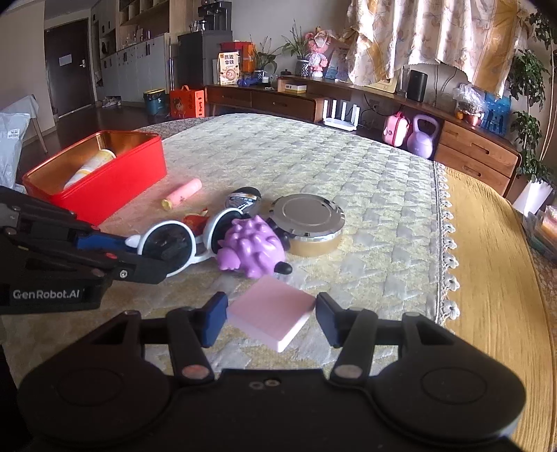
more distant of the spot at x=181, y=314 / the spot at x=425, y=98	spot at x=425, y=98
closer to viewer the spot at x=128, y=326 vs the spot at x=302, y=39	spot at x=128, y=326
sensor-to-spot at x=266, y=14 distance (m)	1.64
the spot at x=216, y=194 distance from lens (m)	0.31
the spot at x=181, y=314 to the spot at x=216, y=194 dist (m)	0.24
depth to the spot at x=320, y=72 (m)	1.66
